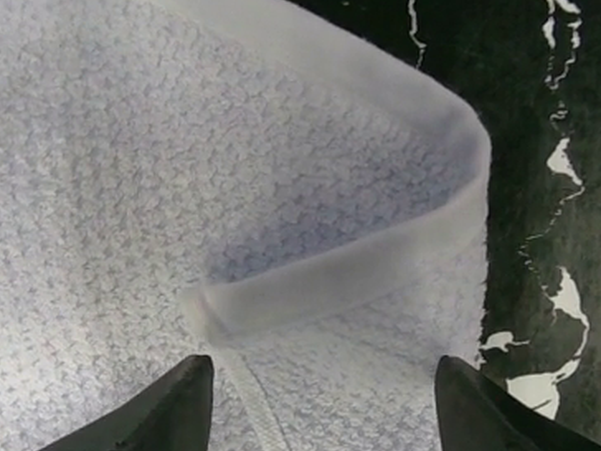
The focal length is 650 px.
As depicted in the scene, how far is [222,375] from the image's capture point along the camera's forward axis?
168 millimetres

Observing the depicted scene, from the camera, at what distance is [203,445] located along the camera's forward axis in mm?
136

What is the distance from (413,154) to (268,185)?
0.117 feet

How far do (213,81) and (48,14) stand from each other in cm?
4.1

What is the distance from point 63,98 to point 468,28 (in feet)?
0.317

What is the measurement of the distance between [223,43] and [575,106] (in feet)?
0.274

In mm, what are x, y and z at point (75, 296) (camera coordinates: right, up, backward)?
(-58, -18, -168)

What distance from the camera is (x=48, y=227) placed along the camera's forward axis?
16.5 centimetres

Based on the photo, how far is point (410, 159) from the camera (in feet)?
0.510

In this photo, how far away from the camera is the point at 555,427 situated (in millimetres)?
96

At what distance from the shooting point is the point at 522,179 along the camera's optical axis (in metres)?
0.155

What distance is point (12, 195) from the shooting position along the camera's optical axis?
0.541 feet

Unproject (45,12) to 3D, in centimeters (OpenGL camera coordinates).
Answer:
(-5.9, 4.9, -15.8)

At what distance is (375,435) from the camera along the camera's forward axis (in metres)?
0.166

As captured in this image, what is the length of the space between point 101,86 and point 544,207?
11.0cm

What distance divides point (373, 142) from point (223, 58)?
4.0 cm

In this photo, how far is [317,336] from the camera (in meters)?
0.163

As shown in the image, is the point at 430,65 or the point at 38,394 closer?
the point at 430,65

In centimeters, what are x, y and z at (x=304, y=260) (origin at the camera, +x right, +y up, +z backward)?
(0.1, -0.9, -16.0)
